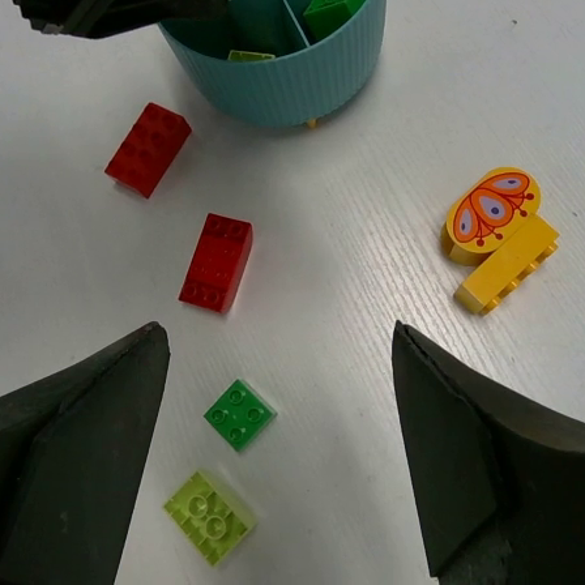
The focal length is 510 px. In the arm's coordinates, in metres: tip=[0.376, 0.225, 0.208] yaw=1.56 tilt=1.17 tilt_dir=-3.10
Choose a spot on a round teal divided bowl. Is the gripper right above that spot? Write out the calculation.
Round teal divided bowl: at (290, 89)
Where the gripper would land: (324, 386)
Offset right in the image ~ -0.015 m
Offset up in the image ~ 0.172 m
Image right, in the arm's axes = (cos(yaw), sin(yaw)) = (cos(1.56), sin(1.56)) = (0.011, 1.000)
Image up, in the arm's axes = (-sin(yaw), cos(yaw)) = (-1.000, 0.011)
Move = offset right * image right + offset up * image up = -0.015 * (0.011, 1.000) + 0.172 * (-1.000, 0.011) = (-0.172, -0.013) m
New position = tip + move = (0.376, 0.225) + (-0.172, -0.013) = (0.204, 0.212) m
Length of the move = sqrt((-0.172)**2 + (-0.013)**2) = 0.172 m
Lined up (within 0.02 m)? 0.172 >= 0.02, so no
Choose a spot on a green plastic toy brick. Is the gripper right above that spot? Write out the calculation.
Green plastic toy brick: at (205, 509)
Where the gripper would land: (324, 386)
Offset right in the image ~ -0.069 m
Offset up in the image ~ -0.074 m
Image right, in the arm's axes = (cos(yaw), sin(yaw)) = (cos(1.56), sin(1.56)) = (0.011, 1.000)
Image up, in the arm's axes = (-sin(yaw), cos(yaw)) = (-1.000, 0.011)
Move = offset right * image right + offset up * image up = -0.069 * (0.011, 1.000) + (-0.074) * (-1.000, 0.011) = (0.073, -0.070) m
New position = tip + move = (0.376, 0.225) + (0.073, -0.070) = (0.449, 0.155) m
Length of the move = sqrt(0.073**2 + (-0.070)**2) = 0.101 m
Lined up (within 0.02 m)? 0.101 >= 0.02, so no
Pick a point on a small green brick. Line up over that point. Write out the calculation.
Small green brick: at (238, 415)
Where the gripper would land: (324, 386)
Offset right in the image ~ -0.052 m
Offset up in the image ~ -0.020 m
Image right, in the arm's axes = (cos(yaw), sin(yaw)) = (cos(1.56), sin(1.56)) = (0.011, 1.000)
Image up, in the arm's axes = (-sin(yaw), cos(yaw)) = (-1.000, 0.011)
Move = offset right * image right + offset up * image up = -0.052 * (0.011, 1.000) + (-0.020) * (-1.000, 0.011) = (0.019, -0.052) m
New position = tip + move = (0.376, 0.225) + (0.019, -0.052) = (0.395, 0.173) m
Length of the move = sqrt(0.019**2 + (-0.052)**2) = 0.055 m
Already lined up (within 0.02 m)? 0.055 >= 0.02, so no
